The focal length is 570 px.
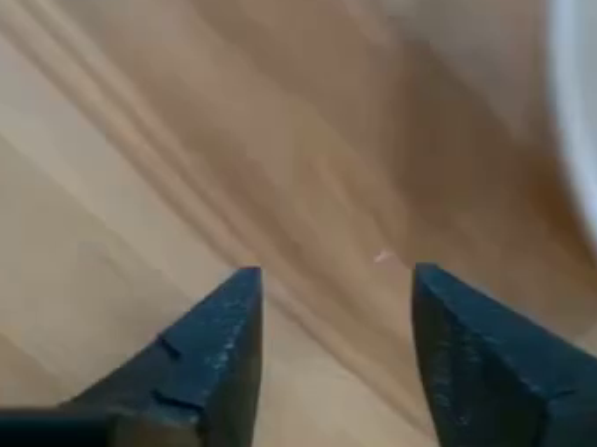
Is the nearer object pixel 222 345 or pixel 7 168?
pixel 222 345

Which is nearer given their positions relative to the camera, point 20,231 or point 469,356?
point 469,356

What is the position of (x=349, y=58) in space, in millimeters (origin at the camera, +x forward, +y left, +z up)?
(119, -11, 35)

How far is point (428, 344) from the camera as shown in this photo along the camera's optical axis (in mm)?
94

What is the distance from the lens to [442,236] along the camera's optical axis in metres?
0.132

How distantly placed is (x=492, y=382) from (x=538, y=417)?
10 mm

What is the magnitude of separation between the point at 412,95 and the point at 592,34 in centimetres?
4.0

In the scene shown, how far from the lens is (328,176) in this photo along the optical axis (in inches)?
4.99

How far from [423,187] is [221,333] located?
0.069m

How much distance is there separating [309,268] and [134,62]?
0.060 m

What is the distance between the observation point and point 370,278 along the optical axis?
134 mm

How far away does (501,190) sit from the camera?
13.0 cm

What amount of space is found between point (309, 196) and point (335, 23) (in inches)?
1.48

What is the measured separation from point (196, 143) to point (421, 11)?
0.181 ft

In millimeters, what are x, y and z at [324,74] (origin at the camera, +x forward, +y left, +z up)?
(120, -6, 32)

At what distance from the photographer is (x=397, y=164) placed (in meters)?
0.127

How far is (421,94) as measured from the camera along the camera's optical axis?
0.401 feet

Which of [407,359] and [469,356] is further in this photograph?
[407,359]

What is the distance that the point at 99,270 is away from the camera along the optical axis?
131 millimetres

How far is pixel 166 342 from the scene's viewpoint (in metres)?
0.073

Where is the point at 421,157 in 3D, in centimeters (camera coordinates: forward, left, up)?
(12.7, -2.7, 1.5)
